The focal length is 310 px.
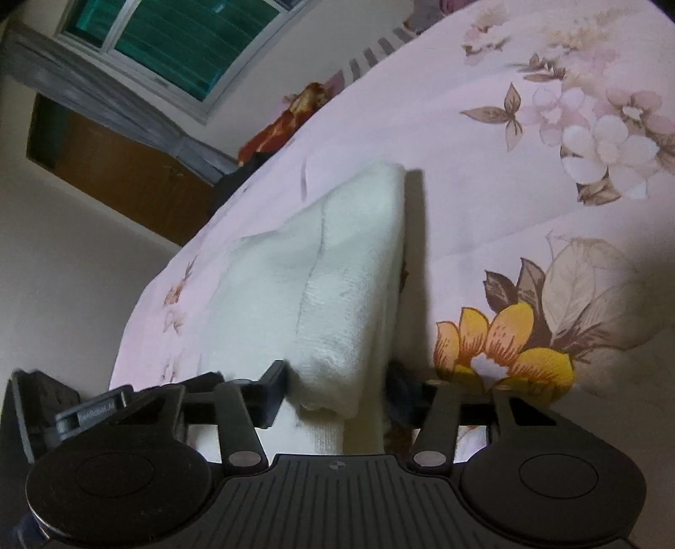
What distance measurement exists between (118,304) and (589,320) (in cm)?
261.8

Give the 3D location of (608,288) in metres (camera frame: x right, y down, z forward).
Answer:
(0.102, -0.002, 0.087)

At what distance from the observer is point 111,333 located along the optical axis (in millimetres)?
1880

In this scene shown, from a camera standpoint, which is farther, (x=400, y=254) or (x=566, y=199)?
(x=400, y=254)

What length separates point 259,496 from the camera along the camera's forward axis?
46 millimetres

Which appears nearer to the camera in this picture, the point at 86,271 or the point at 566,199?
the point at 566,199

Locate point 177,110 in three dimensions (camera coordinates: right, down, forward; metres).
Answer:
(-1.001, -1.127, 1.518)

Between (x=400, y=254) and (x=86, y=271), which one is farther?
(x=86, y=271)

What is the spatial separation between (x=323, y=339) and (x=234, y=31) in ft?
6.206

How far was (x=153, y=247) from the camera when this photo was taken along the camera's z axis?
2.364 m

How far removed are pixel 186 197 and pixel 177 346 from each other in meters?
2.065

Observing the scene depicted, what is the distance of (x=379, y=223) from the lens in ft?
0.515

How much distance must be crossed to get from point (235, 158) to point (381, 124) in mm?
1879

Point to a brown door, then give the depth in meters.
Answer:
[118, 177], 1.817 meters

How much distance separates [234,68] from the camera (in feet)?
4.518

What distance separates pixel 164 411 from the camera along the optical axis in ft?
0.221

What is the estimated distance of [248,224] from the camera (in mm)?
370

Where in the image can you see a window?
(177, 37)

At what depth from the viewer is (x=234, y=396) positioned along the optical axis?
8.4cm
